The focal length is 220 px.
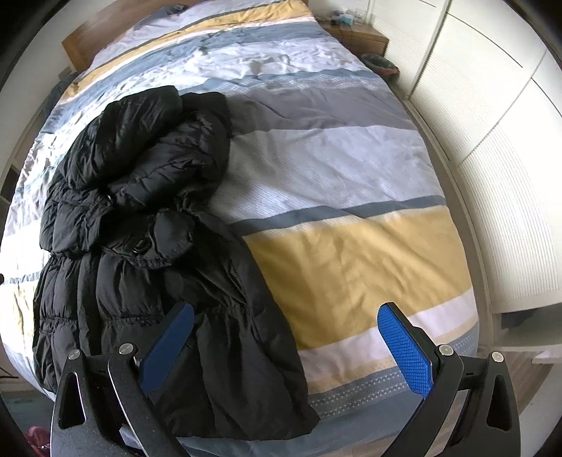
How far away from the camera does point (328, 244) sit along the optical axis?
1.026 feet

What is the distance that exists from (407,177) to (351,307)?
0.893 feet

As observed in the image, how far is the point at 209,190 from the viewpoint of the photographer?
0.307 metres

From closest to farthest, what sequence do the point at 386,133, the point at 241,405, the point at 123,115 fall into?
the point at 241,405 < the point at 123,115 < the point at 386,133

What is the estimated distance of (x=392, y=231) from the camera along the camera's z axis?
32.6 cm

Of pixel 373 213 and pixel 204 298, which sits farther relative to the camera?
pixel 373 213

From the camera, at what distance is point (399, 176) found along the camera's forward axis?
36.4 centimetres

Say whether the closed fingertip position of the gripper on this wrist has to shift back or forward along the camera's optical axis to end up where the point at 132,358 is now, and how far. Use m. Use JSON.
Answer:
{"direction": "back", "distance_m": 0.073}

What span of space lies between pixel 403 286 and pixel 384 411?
0.690 feet

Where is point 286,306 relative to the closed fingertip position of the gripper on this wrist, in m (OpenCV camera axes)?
(-0.002, 0.054, 0.154)

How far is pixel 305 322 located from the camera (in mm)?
278

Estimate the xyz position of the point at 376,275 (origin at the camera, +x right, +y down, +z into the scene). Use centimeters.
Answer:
(13.3, 5.5, 30.2)

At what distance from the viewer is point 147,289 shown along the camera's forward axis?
233 mm

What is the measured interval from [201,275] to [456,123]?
1.235 m

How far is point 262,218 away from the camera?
32.2cm

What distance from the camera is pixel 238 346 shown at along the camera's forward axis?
0.233 m

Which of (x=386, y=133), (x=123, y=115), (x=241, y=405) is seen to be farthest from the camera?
(x=386, y=133)

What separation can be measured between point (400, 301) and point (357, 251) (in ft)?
0.345

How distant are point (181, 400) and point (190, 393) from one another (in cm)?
1.9

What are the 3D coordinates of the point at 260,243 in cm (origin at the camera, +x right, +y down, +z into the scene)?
(-3.8, 0.6, 31.0)

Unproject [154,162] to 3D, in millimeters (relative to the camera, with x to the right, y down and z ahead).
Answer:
(-199, -115, 265)

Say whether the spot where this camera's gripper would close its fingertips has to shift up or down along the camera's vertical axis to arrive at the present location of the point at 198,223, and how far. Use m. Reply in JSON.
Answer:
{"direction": "up", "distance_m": 0.059}

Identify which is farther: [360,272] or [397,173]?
[397,173]

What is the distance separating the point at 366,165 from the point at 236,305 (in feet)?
1.064

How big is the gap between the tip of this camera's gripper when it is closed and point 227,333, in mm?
156

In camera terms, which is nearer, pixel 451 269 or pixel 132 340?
pixel 132 340

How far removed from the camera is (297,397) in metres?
0.204
